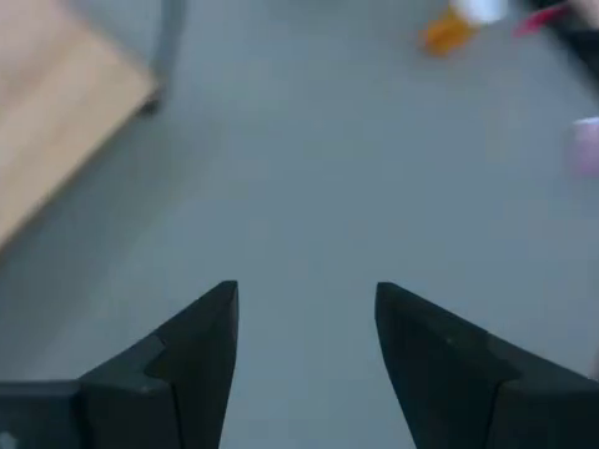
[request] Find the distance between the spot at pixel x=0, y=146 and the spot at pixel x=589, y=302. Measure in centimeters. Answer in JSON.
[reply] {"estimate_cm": 58.6}
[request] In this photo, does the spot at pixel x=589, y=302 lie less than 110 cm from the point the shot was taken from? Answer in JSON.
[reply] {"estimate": true}
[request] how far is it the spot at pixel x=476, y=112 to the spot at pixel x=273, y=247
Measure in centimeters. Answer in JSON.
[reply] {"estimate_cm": 28.9}
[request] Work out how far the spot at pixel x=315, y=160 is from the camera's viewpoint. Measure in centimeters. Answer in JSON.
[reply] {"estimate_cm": 37.1}
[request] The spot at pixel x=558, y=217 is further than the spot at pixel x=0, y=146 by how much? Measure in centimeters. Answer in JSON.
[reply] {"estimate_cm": 25.1}
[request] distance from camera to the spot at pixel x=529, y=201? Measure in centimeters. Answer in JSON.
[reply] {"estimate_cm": 47.1}
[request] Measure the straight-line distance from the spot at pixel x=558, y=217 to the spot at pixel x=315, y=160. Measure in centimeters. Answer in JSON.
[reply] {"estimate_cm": 31.1}
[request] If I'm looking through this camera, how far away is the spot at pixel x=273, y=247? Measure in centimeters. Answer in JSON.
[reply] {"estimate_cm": 33.9}
